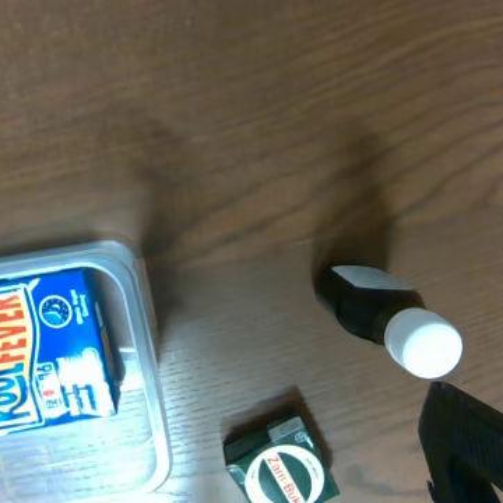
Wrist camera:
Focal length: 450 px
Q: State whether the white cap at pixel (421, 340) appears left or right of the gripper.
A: I'd say right.
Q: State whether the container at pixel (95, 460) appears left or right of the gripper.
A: I'd say left.
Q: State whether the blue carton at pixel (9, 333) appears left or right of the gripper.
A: I'd say left.
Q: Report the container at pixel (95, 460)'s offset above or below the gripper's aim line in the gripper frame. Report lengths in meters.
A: For the arm to point straight at the container at pixel (95, 460), its up/down shift in the gripper's frame is 0.216 meters down.
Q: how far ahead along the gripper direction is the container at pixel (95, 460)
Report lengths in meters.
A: 0.173 meters forward.
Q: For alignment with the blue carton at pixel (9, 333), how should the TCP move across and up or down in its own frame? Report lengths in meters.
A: You'd move 0.120 meters left and 0.097 meters down.
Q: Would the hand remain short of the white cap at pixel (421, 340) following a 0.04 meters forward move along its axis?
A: yes
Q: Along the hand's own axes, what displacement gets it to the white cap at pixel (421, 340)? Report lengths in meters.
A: Go 0.104 meters right, 0.054 meters down and 0.102 meters forward.
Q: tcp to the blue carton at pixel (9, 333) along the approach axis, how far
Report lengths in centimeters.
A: About 16.7 centimeters, forward only.
